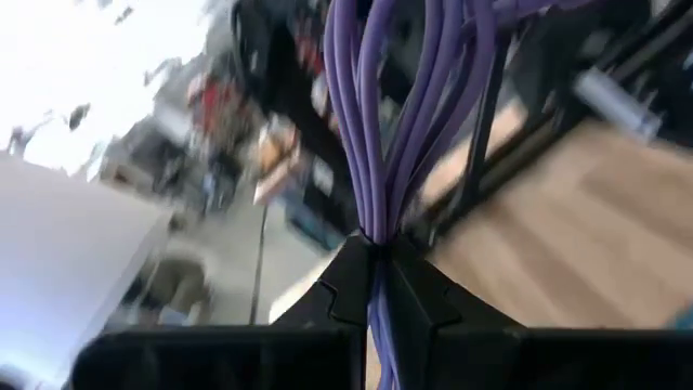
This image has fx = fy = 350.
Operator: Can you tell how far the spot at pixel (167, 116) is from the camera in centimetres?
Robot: Maybe 479.4 centimeters.
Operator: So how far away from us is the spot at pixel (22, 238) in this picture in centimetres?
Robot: I'd estimate 35.7 centimeters.
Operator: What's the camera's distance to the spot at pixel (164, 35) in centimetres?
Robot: 439.0 centimeters from the camera.
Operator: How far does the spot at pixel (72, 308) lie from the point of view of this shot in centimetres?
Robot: The camera is 35.6 centimeters from the spot at pixel (72, 308).
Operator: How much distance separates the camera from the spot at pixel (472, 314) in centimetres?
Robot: Close to 6.2 centimeters.
